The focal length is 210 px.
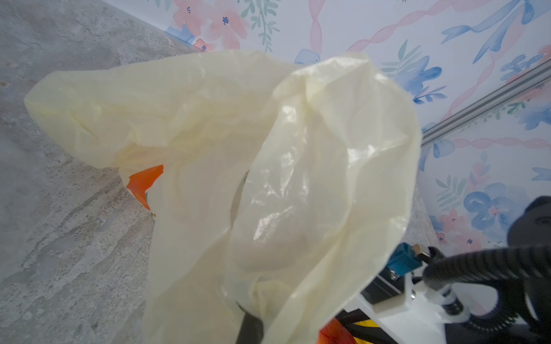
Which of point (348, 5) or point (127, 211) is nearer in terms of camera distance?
point (127, 211)

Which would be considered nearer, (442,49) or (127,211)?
(127,211)

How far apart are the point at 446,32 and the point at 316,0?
0.310m

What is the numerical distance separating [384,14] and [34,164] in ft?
1.972

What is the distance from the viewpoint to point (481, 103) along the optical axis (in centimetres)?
67.3

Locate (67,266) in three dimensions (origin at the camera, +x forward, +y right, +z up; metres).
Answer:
(0.193, -0.199, -0.085)

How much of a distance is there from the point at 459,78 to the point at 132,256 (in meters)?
0.818

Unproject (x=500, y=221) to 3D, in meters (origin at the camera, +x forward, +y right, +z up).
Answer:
(0.610, 0.613, -0.128)

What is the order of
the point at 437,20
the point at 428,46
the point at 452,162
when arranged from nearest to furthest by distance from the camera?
the point at 437,20
the point at 428,46
the point at 452,162

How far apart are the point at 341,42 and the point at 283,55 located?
130 mm

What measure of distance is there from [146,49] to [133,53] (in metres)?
0.024

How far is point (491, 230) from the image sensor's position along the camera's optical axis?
620 mm

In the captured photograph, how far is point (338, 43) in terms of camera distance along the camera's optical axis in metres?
0.488

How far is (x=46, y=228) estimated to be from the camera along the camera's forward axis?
19.6 centimetres

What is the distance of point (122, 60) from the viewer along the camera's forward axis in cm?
31.4

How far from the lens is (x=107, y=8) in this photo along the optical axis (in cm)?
34.0

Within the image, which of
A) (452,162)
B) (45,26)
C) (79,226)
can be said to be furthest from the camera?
(452,162)

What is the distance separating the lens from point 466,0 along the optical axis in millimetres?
450

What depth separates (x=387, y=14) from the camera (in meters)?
0.454

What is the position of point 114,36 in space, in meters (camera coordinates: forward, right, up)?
(0.324, -0.248, 0.195)

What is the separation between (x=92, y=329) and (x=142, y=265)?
62 mm

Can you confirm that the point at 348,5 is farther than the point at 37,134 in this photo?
Yes

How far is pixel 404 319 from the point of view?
0.416ft
